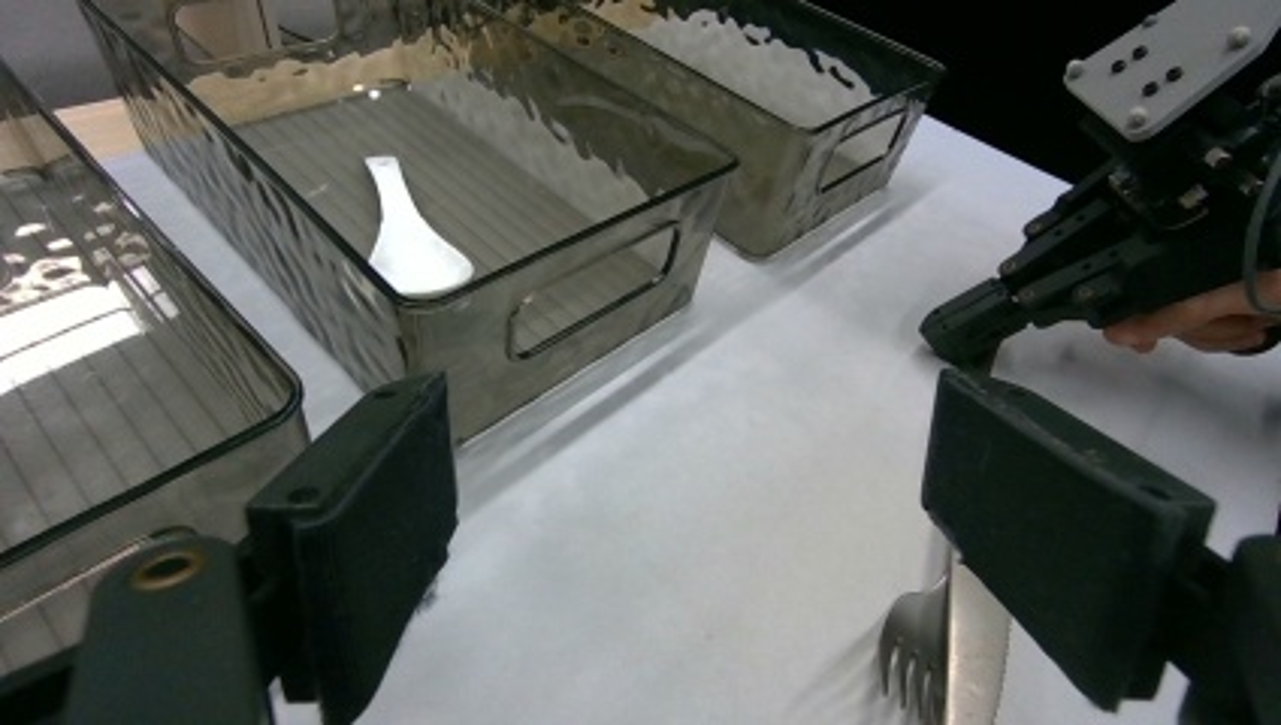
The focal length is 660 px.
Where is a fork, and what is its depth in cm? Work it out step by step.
Location: (913, 629)
Endpoints: (880, 649), (944, 649)
Span in pixels = 944 - 880 = 64 px
Physical span ≈ 2.1 cm
Depth = focal length × physical span / span in pixels = 660 × 2.1 / 64 = 21.7 cm
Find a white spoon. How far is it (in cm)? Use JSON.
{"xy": [424, 267], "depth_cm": 27.9}
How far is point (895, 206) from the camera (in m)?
0.412
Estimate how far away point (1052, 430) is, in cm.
7.8
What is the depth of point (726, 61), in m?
0.472
